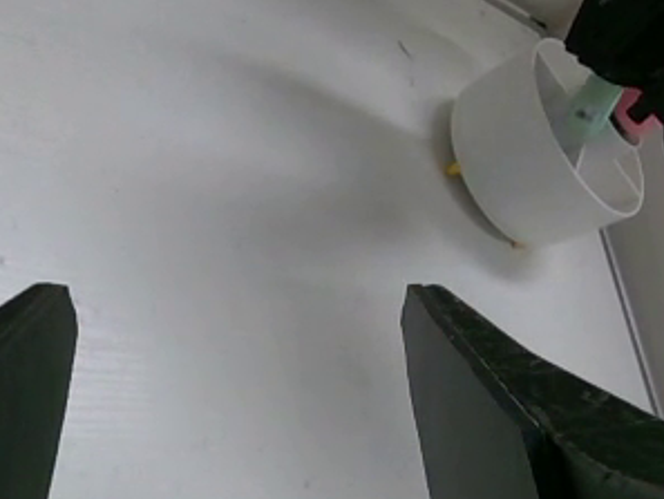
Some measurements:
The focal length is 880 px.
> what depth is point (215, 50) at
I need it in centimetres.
53.6 cm from the camera.
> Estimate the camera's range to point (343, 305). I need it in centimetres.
It's about 53.8 cm away.
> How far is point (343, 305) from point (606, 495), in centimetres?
My estimate is 47.5 cm.
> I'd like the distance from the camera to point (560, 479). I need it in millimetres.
74 mm.
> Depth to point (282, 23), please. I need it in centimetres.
Estimated at 59.8 cm.
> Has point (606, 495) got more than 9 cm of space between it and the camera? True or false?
False
